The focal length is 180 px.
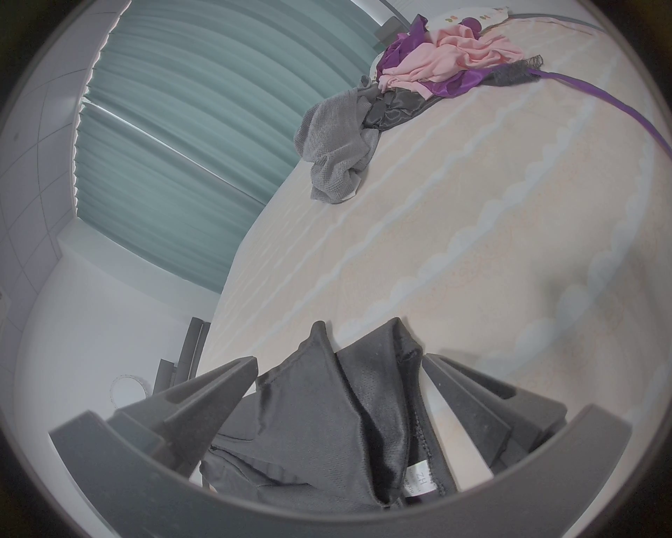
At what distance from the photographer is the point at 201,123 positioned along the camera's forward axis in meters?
0.98

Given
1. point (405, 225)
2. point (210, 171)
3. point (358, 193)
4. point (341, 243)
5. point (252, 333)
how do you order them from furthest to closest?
1. point (210, 171)
2. point (252, 333)
3. point (358, 193)
4. point (341, 243)
5. point (405, 225)

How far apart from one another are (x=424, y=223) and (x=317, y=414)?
18.7cm

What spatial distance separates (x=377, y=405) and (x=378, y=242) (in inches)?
5.48

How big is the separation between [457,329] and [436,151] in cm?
18.6

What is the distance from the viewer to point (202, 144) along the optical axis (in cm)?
110.2

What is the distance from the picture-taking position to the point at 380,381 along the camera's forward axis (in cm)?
10.7

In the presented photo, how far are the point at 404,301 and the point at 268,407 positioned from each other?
0.20 metres

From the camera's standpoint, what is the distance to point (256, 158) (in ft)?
4.18

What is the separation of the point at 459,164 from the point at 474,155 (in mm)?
17

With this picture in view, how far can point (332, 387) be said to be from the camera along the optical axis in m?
0.13

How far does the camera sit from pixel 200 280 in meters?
2.24

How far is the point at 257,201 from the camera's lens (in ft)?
5.12

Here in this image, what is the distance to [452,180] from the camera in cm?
13.6

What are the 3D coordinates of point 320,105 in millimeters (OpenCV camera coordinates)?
(-27, -289, 252)

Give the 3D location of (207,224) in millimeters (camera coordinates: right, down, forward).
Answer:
(-1353, -474, 1653)

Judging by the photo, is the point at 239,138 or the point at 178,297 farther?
the point at 178,297

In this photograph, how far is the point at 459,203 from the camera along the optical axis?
123 millimetres

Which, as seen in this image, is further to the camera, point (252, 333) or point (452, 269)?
point (252, 333)

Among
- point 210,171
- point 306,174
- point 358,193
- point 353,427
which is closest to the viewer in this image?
point 353,427

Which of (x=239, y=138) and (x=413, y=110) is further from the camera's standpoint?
(x=239, y=138)

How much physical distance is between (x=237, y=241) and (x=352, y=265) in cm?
202.5

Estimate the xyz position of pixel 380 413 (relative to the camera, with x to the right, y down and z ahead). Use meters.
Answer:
(0.030, 0.094, 0.098)
